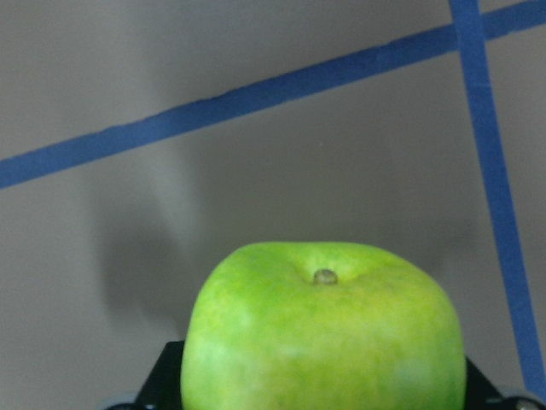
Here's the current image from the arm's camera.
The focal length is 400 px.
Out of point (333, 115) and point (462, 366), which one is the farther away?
From the camera's viewpoint, the farther of point (333, 115) and point (462, 366) is point (333, 115).

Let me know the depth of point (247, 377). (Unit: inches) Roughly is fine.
Point (247, 377) has a depth from the camera of 4 inches.

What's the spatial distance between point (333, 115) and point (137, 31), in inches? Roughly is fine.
The distance from point (333, 115) to point (137, 31) is 3 inches.

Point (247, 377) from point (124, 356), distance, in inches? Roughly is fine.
A straight line from point (247, 377) to point (124, 356) would be 3 inches long.

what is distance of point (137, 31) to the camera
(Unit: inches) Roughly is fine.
Along the camera's viewing axis, point (137, 31) is 6 inches out.

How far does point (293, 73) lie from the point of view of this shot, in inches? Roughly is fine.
The distance from the camera to point (293, 73) comes out to 6 inches.

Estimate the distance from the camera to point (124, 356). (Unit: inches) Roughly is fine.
The range from the camera to point (124, 356) is 6 inches.

